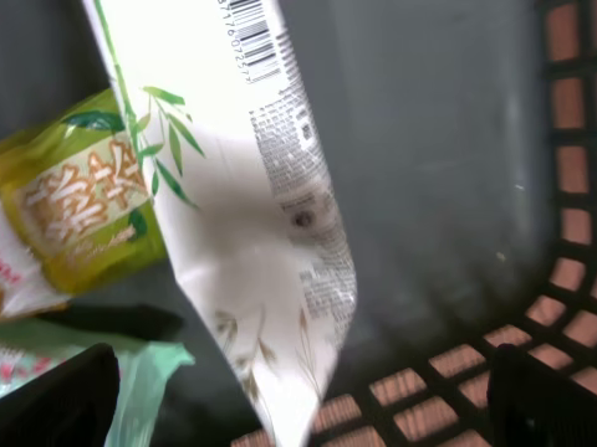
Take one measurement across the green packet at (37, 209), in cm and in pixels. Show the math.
Physical size ≈ 5.7 cm
Edge pixels: (3, 141), (78, 293)
Apparent size = √((78 − 3)² + (293 − 141)²) = 169 px
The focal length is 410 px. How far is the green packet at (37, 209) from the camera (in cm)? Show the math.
Distance from the camera = focal length × physical size / apparent size = 410 × 5.7 / 169 = 13.8 cm
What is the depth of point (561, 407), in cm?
6.7
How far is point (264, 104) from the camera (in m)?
0.118
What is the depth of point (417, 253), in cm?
22.3
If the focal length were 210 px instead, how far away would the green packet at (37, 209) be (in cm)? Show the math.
Distance from the camera = focal length × physical size / apparent size = 210 × 5.7 / 169 = 7.1 cm
